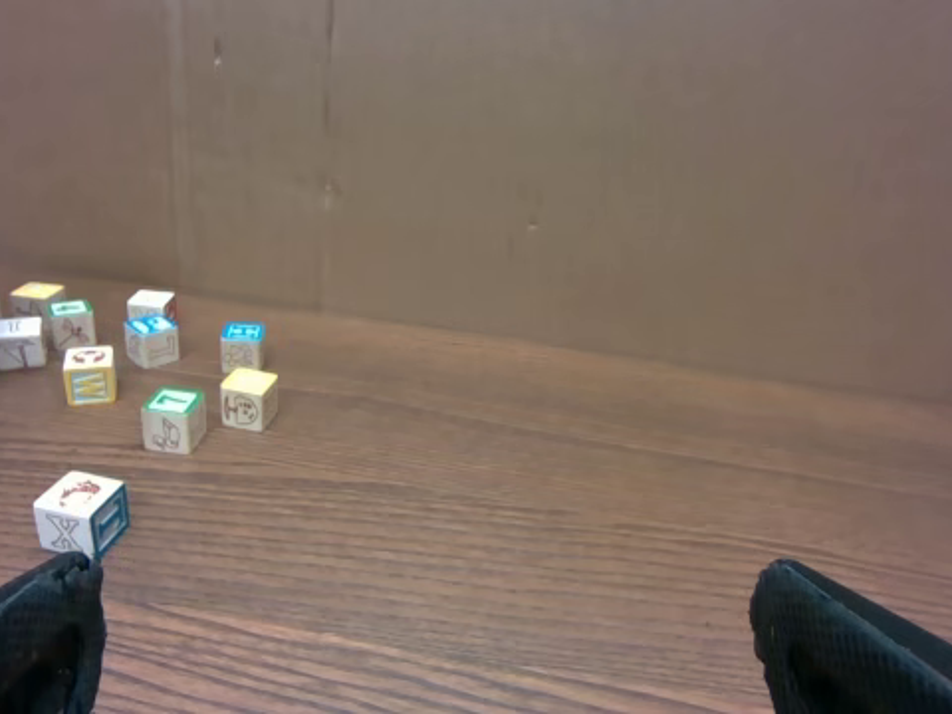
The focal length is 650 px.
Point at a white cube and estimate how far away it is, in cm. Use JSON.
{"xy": [149, 330], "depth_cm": 49.7}
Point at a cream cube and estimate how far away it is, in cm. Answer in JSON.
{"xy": [18, 334], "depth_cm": 46.8}
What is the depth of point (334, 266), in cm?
62.9
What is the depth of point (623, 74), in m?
0.535
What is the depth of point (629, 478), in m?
0.447
